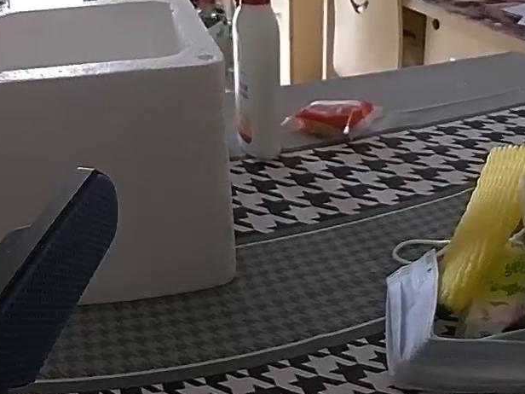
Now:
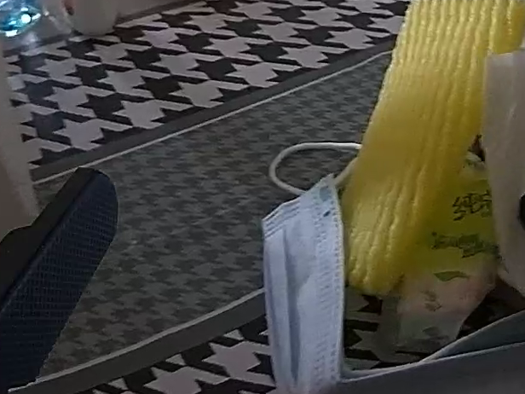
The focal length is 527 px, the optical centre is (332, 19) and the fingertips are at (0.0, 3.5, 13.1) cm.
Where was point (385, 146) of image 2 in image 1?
[466, 231]
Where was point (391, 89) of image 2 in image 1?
[474, 201]
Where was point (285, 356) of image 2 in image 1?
[396, 348]
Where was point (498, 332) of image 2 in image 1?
[523, 335]
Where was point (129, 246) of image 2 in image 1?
[296, 288]
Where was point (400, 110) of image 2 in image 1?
[477, 212]
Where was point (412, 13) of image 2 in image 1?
[489, 158]
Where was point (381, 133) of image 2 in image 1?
[465, 226]
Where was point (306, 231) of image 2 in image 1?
[414, 280]
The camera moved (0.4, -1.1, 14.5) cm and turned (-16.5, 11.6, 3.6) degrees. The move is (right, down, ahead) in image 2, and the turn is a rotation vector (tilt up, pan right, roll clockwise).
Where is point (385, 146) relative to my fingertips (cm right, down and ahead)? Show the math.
Match in image 1: (466, 231)
Lens distortion: too large to triangulate
Depth by eye ≈ 17.7 cm
Right of the camera = (x − centre x) × depth ÷ focal length = (385 − 332) × 17.7 ÷ 527 = 1.8 cm
Down from the camera = (y − centre y) × depth ÷ focal length = (146 − 19) × 17.7 ÷ 527 = 4.3 cm
From the fingertips = (right, down, depth) − fingertips = (1.8, 4.3, 17.7) − (0.0, 3.5, 13.1) = (1.8, 0.8, 4.6) cm
Would the fingertips close on that exact spot? no
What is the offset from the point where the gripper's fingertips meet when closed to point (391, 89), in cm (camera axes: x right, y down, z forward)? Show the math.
Match in image 1: (474, 201)
Lens distortion: too large to triangulate
Depth by eye ≈ 19.4 cm
Right of the camera = (x − centre x) × depth ÷ focal length = (391 − 332) × 19.4 ÷ 527 = 2.2 cm
Down from the camera = (y − centre y) × depth ÷ focal length = (89 − 19) × 19.4 ÷ 527 = 2.6 cm
From the fingertips = (right, down, depth) − fingertips = (2.2, 2.6, 19.4) − (0.0, 3.5, 13.1) = (2.2, -0.9, 6.3) cm
Would the fingertips close on that exact spot? no
